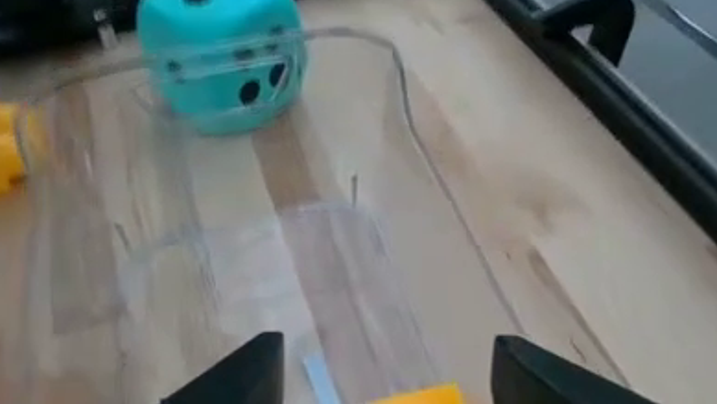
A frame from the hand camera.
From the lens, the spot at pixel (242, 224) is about 35 cm away.
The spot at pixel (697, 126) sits 191 cm from the camera.
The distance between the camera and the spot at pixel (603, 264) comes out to 33 cm.
